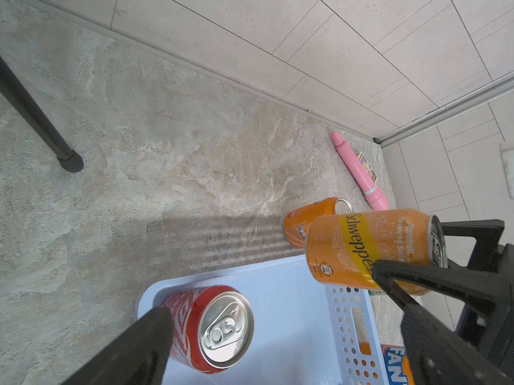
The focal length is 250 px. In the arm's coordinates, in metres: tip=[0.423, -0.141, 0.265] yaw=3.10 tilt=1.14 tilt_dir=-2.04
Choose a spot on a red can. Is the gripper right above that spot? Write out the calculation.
Red can: at (208, 325)
Going straight down, the gripper lands at: (129, 319)
Offset right in the picture ≈ 0.034 m
Offset up in the picture ≈ -0.005 m
Picture right, in the arm's axes = (cos(yaw), sin(yaw)) = (cos(3.10), sin(3.10)) = (-0.999, 0.042)
Picture up, in the arm's axes = (-sin(yaw), cos(yaw)) = (-0.042, -0.999)
Move = offset right * picture right + offset up * picture up = 0.034 * (-0.999, 0.042) + (-0.005) * (-0.042, -0.999) = (-0.034, 0.006) m
Goal = tip + move = (0.423, -0.141) + (-0.034, 0.006) = (0.389, -0.135) m
Length of the move = sqrt((-0.034)^2 + 0.006^2) = 0.035 m
Lined up (within 0.02 m)? 0.035 >= 0.02, so no
